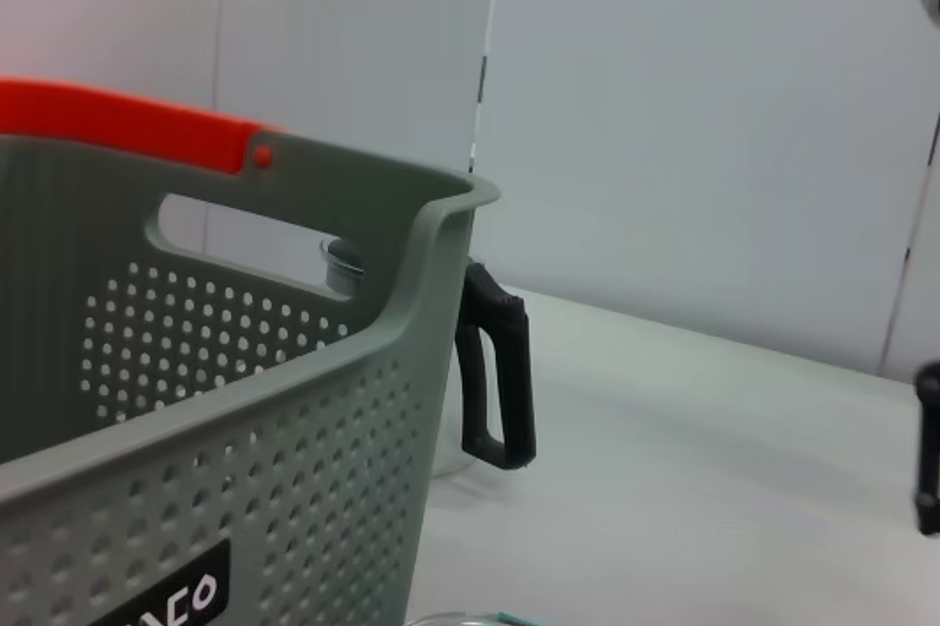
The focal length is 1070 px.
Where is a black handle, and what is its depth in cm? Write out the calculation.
Pixel: (492, 311)
Edges: (488, 273), (500, 468)
Span in pixels = sqrt((500 - 488)^2 + (468 - 273)^2) = 195 px
Actual span ≈ 10.4 cm
Depth = focal length * actual span / span in pixels = 1070 * 10.4 / 195 = 57.1 cm
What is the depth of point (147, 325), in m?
0.481
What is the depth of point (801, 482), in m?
0.663
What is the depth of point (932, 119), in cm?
85.4
